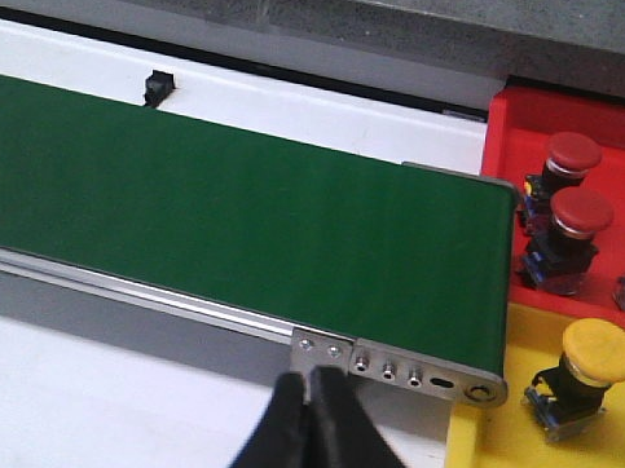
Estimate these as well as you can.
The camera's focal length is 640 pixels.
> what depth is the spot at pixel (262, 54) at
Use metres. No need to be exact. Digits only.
0.62
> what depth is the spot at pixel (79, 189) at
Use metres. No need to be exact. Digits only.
0.40
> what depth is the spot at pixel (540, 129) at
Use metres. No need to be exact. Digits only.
0.58
